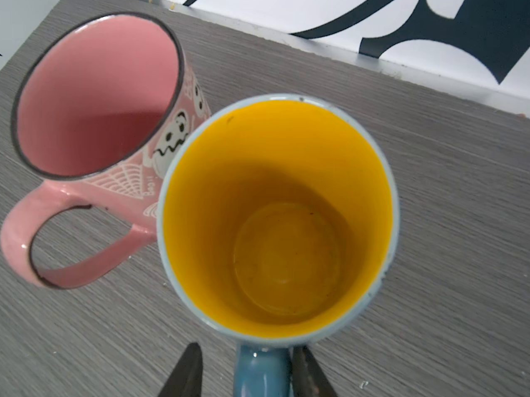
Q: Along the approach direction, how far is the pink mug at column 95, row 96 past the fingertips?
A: 10.9 cm
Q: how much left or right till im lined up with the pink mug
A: left 8.6 cm
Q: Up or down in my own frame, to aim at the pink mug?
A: up
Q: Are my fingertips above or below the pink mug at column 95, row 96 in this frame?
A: below
